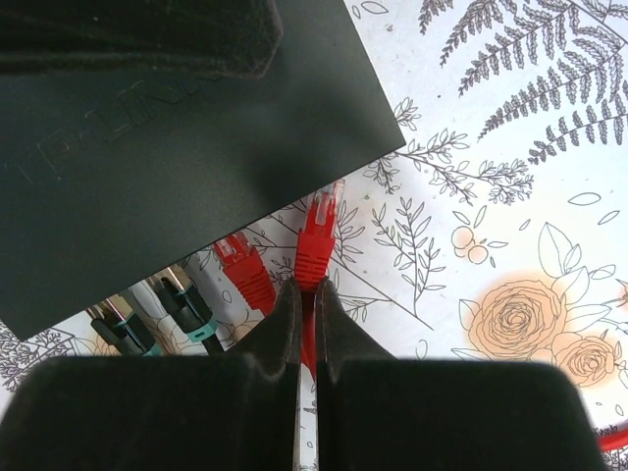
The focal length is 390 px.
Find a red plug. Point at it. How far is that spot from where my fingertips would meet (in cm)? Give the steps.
Where the fingertips would meet: pixel (310, 289), depth ≈ 14.9 cm
Red plug: pixel (242, 265), depth ≈ 14.7 cm
Forward = object depth - fingertip depth = 14.7 - 14.9 = -0.2 cm
Right of the fingertips ≈ -2.6 cm
Down from the fingertips ≈ -0.9 cm
Straight-line distance = √(forward² + right² + down²) = √((-0.2)² + (-2.6)² + (-0.9)²) = 2.8 cm
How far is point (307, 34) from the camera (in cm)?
11.1
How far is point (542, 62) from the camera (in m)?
0.14
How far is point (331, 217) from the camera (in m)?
0.14
